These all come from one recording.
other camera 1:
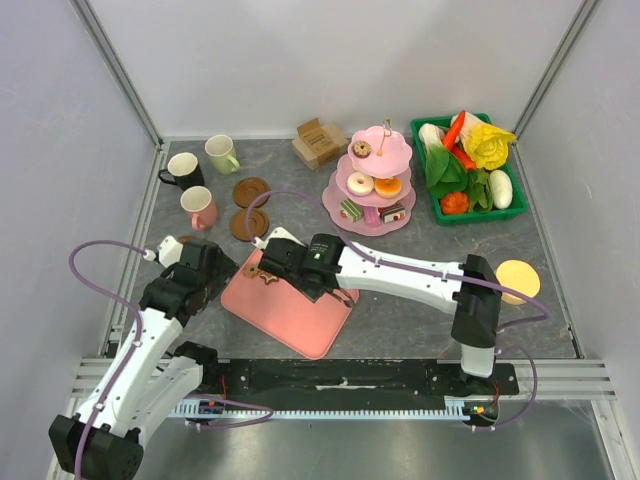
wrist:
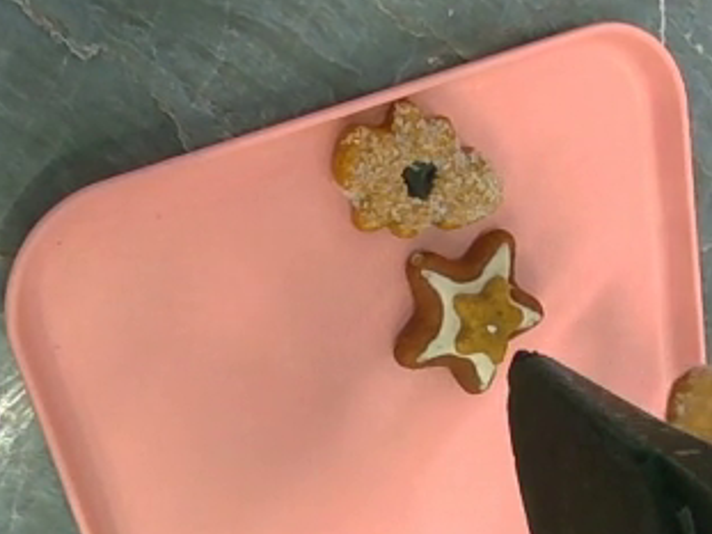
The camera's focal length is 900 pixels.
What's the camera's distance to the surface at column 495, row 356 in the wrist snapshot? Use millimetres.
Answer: 289 millimetres
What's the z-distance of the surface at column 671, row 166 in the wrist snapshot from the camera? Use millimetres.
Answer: 309 millimetres
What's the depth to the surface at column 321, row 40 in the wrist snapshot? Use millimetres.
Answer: 251 millimetres
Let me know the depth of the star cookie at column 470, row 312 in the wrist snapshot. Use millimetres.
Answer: 278 millimetres
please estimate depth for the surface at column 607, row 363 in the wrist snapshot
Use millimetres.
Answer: 328 millimetres
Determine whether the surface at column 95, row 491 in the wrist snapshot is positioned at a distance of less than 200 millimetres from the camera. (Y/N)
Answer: N
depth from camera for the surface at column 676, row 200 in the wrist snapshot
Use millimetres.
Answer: 314 millimetres
